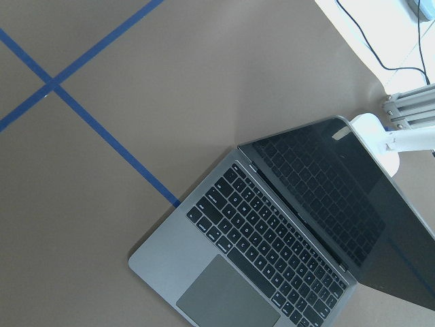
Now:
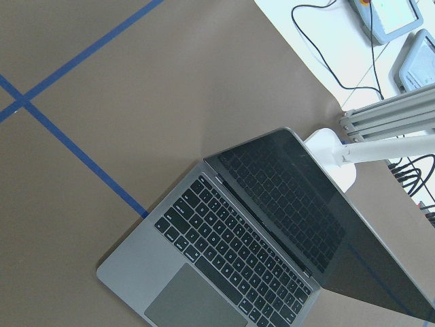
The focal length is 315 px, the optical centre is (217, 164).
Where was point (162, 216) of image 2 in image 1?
[194, 205]
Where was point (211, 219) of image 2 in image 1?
[244, 209]
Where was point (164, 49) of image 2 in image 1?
[196, 28]
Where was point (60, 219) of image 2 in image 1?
[91, 207]
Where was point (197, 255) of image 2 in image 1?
[229, 246]
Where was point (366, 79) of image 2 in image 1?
[409, 58]
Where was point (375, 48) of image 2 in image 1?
[422, 24]
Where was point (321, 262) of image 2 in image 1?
[358, 256]
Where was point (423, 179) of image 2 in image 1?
out of view
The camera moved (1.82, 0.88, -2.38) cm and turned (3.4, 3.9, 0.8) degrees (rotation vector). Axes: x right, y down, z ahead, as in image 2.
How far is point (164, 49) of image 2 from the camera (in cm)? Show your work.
Same point in image 1: (196, 28)
Lens distortion: small
Corrected for the turn = (196, 28) rotated by (-3.4, -3.9, -0.8) degrees = (173, 49)
Disparity in x = 173 - 164 = 9 px, too small to triangulate
Depth by eye: about 48.3 cm
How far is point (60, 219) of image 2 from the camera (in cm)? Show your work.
Same point in image 1: (91, 207)
Lens distortion: small
Corrected for the turn = (91, 207) rotated by (-3.4, -3.9, -0.8) degrees = (65, 230)
Disparity in y = 230 - 219 = 11 px
Pixels from centre = 230 - 164 = 66 px
Depth = (focal length * move down - pixels from centre * move ahead) / disparity = (315 * 0.88 - 66 * (-2.38)) / 11 = (277.2 - (-157.08)) / 11 = 434.28 / 11 = 39.5 cm
